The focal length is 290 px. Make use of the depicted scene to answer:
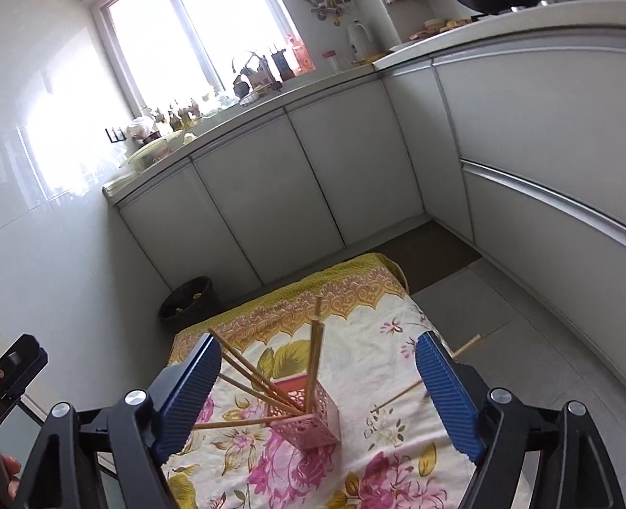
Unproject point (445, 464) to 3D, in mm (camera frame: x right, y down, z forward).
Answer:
(164, 260, 268)

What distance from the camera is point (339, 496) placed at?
0.287 m

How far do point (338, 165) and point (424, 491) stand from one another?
3.551ft

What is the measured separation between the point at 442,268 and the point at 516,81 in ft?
2.498

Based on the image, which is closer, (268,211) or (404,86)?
(404,86)

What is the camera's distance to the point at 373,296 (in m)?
0.600

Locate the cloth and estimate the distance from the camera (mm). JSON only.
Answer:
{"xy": [372, 483], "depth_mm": 288}

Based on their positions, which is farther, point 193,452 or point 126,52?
point 126,52

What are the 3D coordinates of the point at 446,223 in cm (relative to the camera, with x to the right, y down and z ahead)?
(55.0, -12.9, 112.4)

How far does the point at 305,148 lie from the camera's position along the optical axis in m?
1.078

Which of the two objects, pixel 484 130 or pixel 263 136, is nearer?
pixel 484 130

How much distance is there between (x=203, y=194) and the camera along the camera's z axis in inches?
42.73

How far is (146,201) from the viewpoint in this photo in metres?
1.053

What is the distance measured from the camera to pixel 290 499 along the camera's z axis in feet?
0.995

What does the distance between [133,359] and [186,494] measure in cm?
59.0

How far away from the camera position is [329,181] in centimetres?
114.9

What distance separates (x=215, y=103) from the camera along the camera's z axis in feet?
4.781

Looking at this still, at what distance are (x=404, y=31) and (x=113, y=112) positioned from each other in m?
1.572
